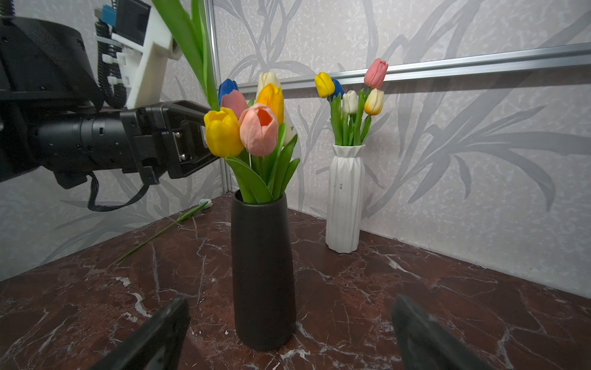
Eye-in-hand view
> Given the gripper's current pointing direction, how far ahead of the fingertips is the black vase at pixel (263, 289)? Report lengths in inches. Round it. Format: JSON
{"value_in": 5}
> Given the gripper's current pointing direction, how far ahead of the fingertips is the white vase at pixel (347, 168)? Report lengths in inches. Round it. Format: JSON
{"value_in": 14}
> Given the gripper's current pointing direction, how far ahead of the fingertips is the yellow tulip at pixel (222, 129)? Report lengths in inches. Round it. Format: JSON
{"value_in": 5}
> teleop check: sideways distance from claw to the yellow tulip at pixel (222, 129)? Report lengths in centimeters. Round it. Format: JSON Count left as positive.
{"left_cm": 6}
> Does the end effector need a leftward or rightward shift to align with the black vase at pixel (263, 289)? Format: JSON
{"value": "left"}
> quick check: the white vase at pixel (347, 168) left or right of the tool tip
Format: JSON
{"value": "right"}
